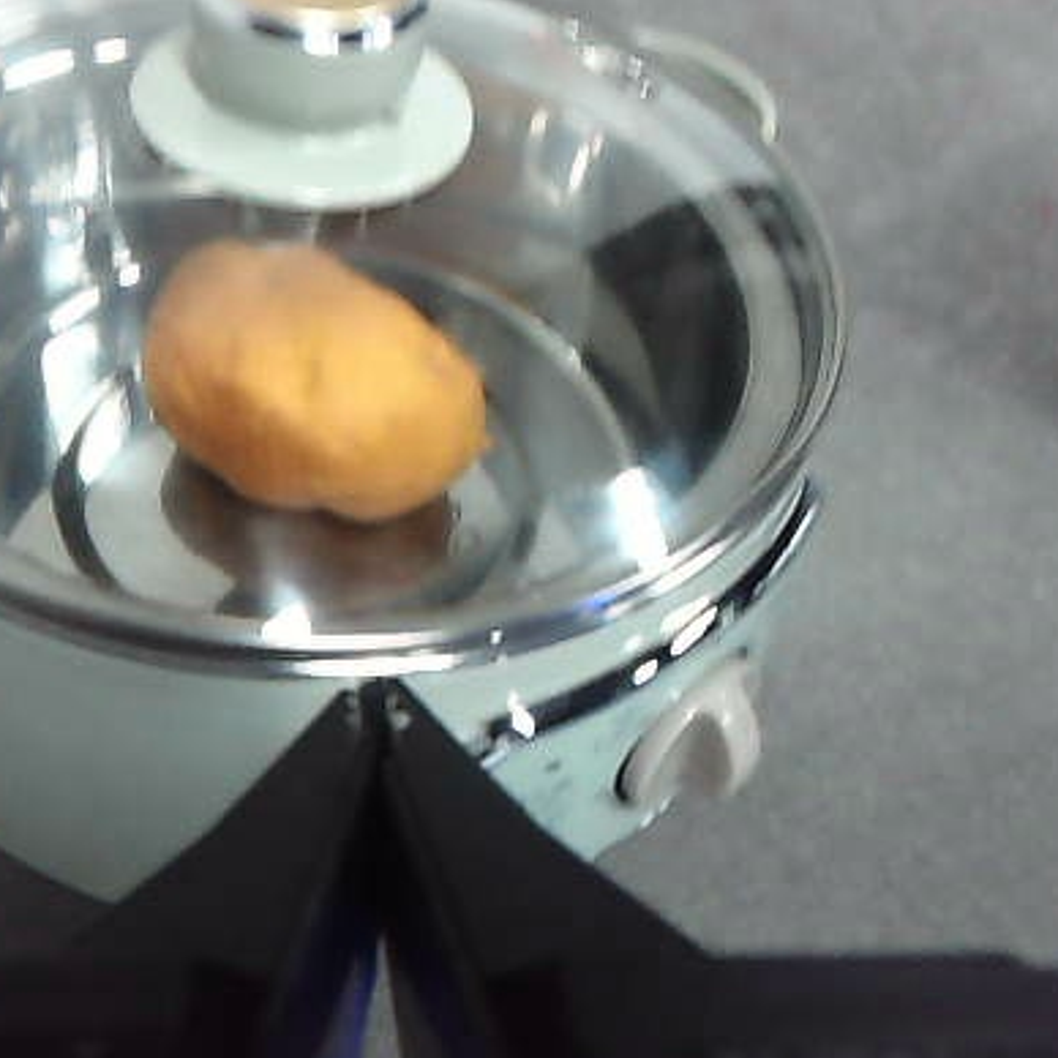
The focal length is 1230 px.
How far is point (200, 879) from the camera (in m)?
0.088
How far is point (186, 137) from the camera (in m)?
0.245
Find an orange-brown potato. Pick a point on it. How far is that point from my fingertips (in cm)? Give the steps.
Where the fingertips would meet: pixel (373, 720), depth ~ 13.3 cm
Orange-brown potato: pixel (295, 374), depth ~ 30.5 cm
Forward = object depth - fingertip depth = 30.5 - 13.3 = 17.2 cm
Right of the fingertips ~ -1.9 cm
Down from the fingertips ~ -5.1 cm
Straight-line distance = sqrt(forward**2 + right**2 + down**2) = sqrt(17.2**2 + (-1.9)**2 + (-5.1)**2) = 18.0 cm
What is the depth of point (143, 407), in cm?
37.0
